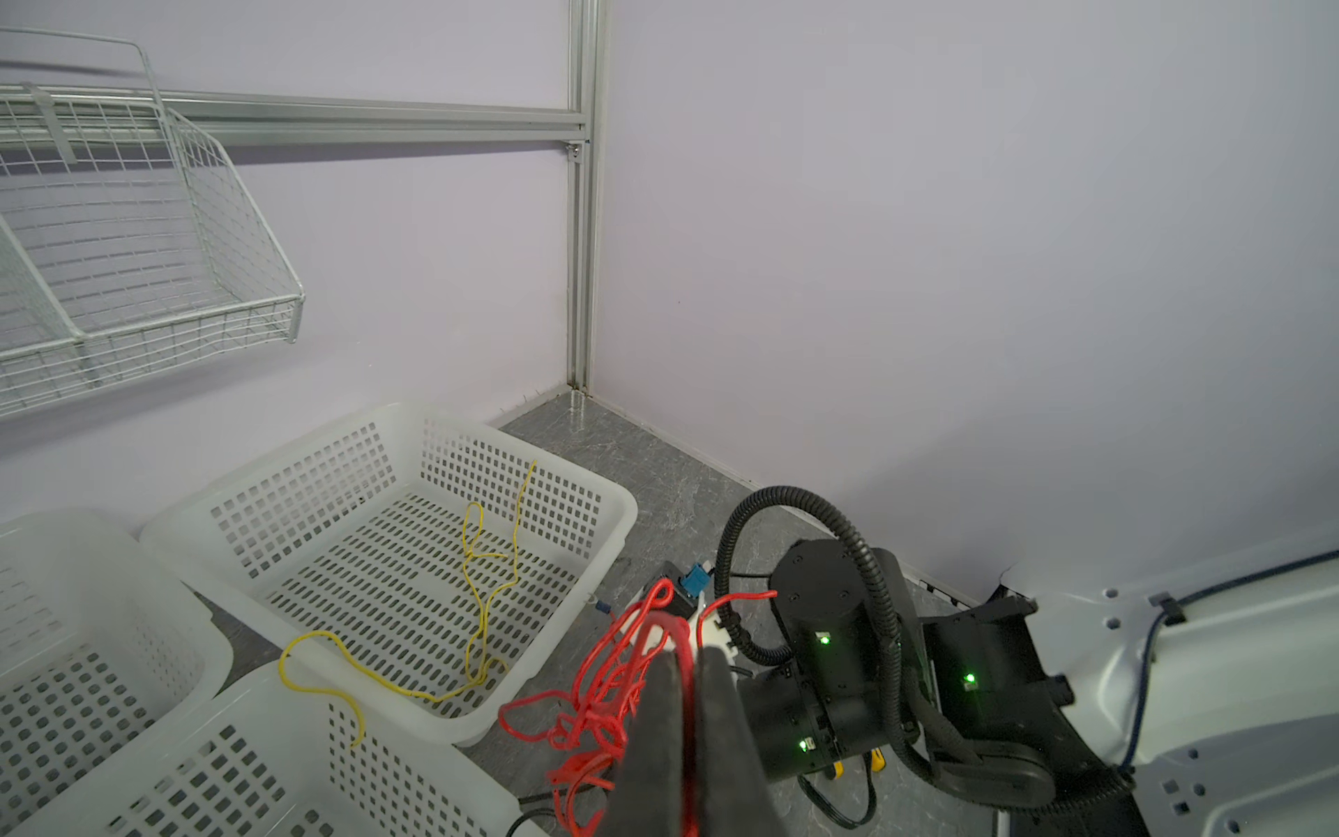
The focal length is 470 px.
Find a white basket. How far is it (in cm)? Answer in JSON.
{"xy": [318, 542], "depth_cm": 50.5}
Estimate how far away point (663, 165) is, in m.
0.652
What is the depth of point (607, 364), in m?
0.849
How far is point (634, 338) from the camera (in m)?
0.792
